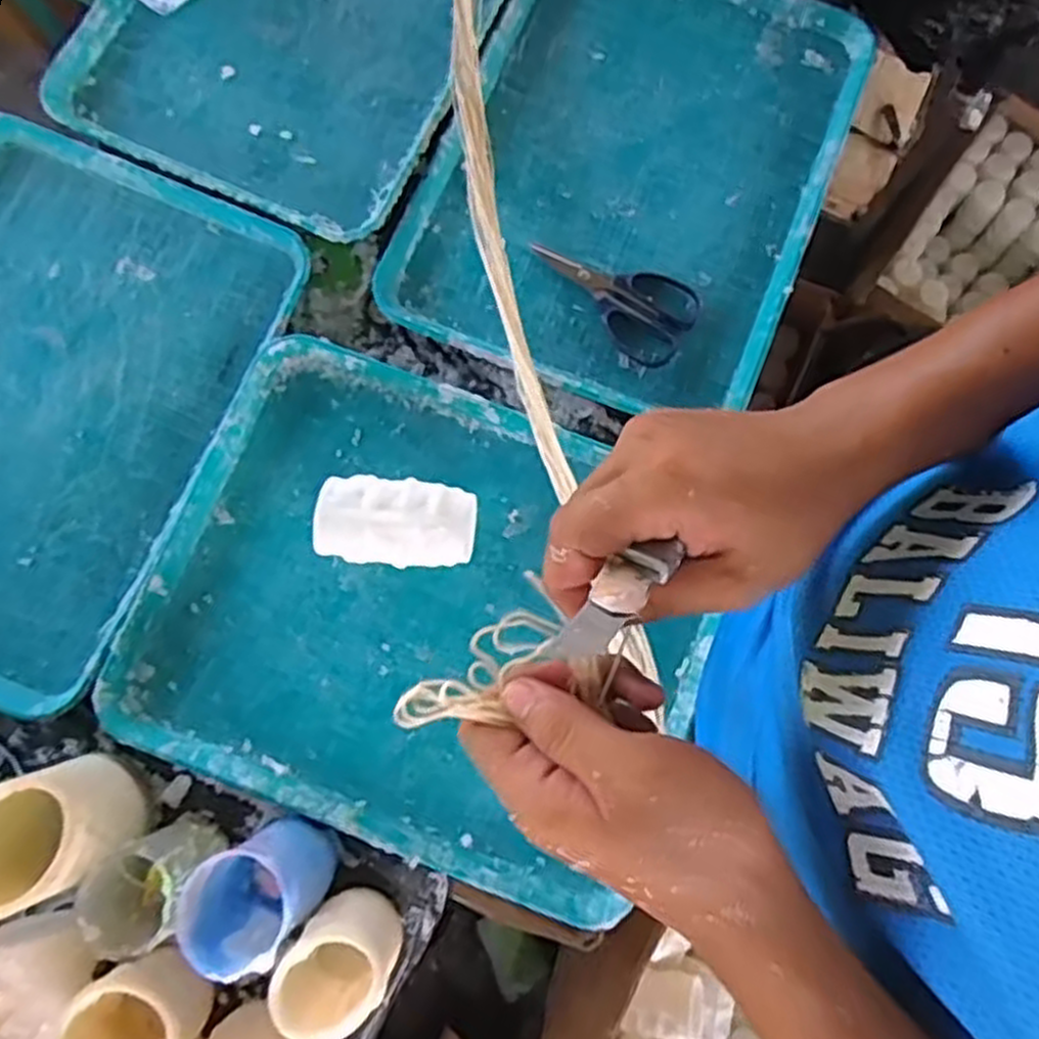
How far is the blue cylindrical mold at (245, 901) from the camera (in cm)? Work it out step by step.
Opposite edges: (308, 822), (193, 970)
True size ≈ 13.1 cm
Apparent size = √((308 − 193)² + (970 − 822)²) = 187 px
Focal length ≈ 800 px
Distance = focal length × true size / apparent size = 800 × 13.1 / 187 = 56.0 cm
